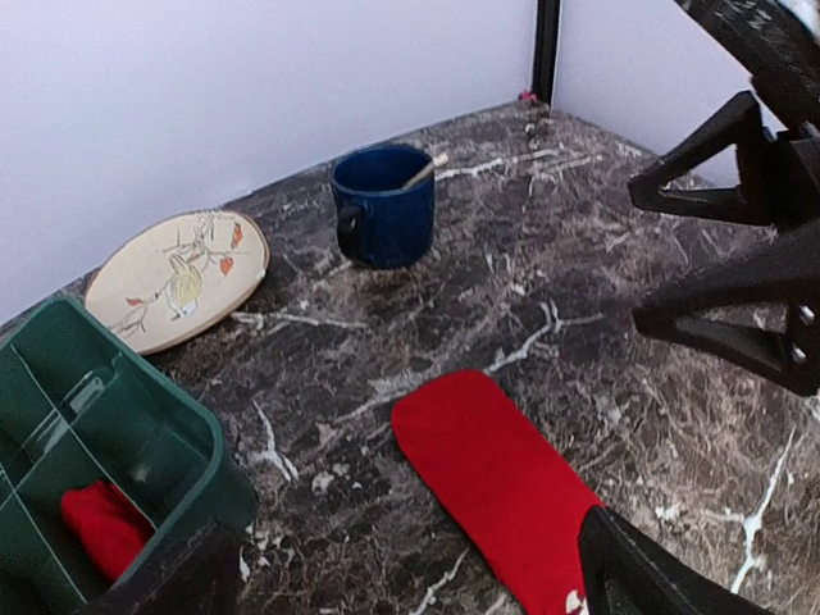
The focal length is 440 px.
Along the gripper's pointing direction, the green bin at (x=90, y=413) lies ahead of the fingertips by 4.6 inches.
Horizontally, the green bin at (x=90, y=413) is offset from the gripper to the left.
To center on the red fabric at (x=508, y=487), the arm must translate right.
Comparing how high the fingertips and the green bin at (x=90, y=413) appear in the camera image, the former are lower.
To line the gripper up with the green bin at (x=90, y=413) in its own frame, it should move 7.8 inches to the left and 2.6 inches down.
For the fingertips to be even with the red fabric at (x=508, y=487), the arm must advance 4.6 inches.
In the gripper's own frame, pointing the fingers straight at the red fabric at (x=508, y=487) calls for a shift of 2.5 inches to the right and 4.4 inches down.
